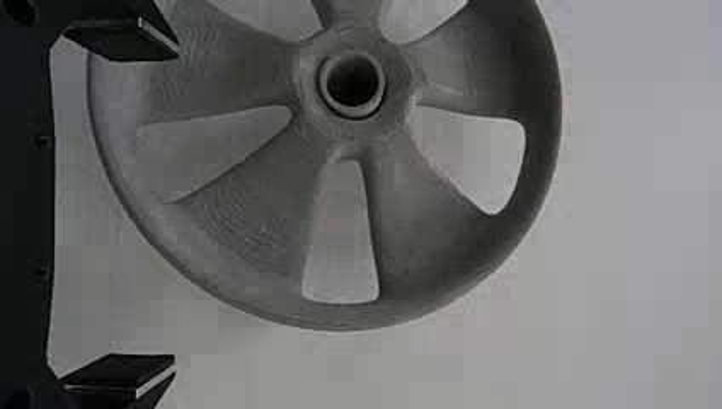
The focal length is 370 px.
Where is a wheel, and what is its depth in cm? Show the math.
Pixel: (351, 80)
Endpoints: (104, 165), (554, 165)
Size in the image = 554 - 104 = 450 px
Physical size: about 26.9 cm
Distance from the camera = focal length * physical size / size in the image = 370 * 26.9 / 450 = 22.1 cm
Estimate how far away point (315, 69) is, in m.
0.214
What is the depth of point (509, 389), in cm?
32.1
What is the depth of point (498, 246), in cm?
23.3
